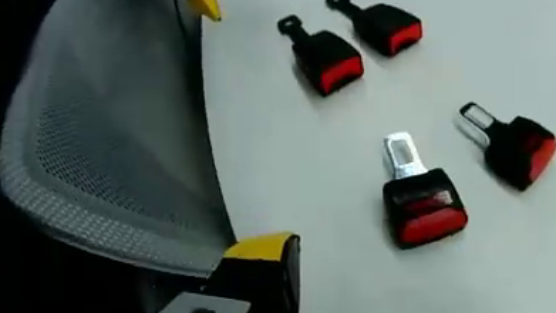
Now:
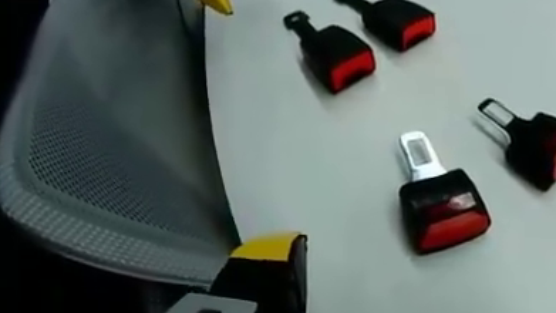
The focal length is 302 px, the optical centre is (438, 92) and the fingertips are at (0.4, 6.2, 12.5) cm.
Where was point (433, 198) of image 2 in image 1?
[414, 195]
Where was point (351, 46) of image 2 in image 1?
[341, 51]
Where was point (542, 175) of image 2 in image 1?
[519, 176]
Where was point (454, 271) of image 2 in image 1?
[435, 266]
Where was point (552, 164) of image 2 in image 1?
[529, 165]
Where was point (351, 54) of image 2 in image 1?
[341, 59]
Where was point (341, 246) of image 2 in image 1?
[330, 241]
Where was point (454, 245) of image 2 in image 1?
[433, 240]
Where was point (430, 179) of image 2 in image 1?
[411, 178]
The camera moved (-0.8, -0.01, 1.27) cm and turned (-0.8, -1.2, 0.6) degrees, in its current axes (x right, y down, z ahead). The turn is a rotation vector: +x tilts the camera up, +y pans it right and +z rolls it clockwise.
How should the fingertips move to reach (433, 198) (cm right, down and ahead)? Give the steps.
Same point in image 1: (414, 195)
Lens distortion: too large to triangulate
Depth by eye ~ 18.0 cm
Right of the camera ~ -0.3 cm
Down from the camera ~ 6.6 cm
Offset = (right, down, depth) - fingertips = (-0.3, 6.6, 18.0) - (0.4, 6.2, 12.5) = (-0.7, 0.4, 5.5) cm
Is that point where the fingertips would close? no
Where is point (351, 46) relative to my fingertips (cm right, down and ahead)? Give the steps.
Same point in image 1: (341, 51)
Lens distortion: small
Without the rotation = (341, 51) rotated by (0.8, 1.2, -0.6) degrees = (347, 48)
Parallax in x = 347 - 351 = -4 px, too small to triangulate
Depth by eye ~ 26.8 cm
Right of the camera ~ -7.9 cm
Down from the camera ~ -4.3 cm
Offset = (right, down, depth) - fingertips = (-7.9, -4.3, 26.8) - (0.4, 6.2, 12.5) = (-8.3, -10.5, 14.3) cm
Is that point where the fingertips would close? no
